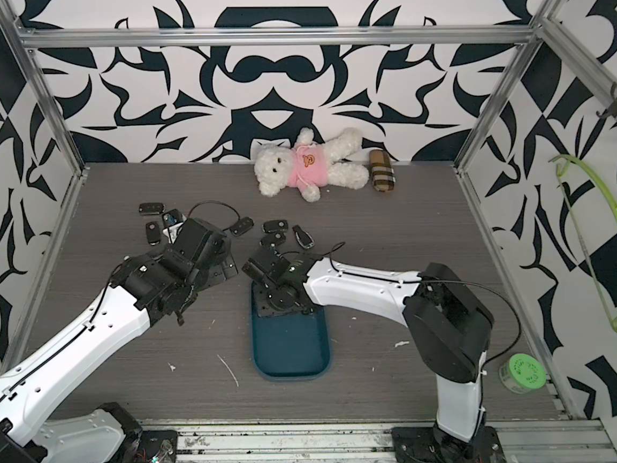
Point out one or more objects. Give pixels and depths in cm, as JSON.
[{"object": "black chrome smart key", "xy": [303, 236], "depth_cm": 105.1}, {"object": "black key fob tilted", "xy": [240, 226], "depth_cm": 106.3}, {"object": "brown plaid cylinder toy", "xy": [383, 175], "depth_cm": 115.0}, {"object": "green tape roll", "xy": [521, 373], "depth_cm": 80.5}, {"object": "black key fob edge", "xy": [269, 227], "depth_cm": 105.9}, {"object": "white teddy bear pink shirt", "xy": [310, 166], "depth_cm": 111.4}]
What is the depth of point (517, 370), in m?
0.808
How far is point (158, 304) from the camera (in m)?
0.505
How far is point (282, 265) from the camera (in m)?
0.732
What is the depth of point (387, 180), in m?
1.141
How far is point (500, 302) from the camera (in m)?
0.494
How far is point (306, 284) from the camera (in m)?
0.636
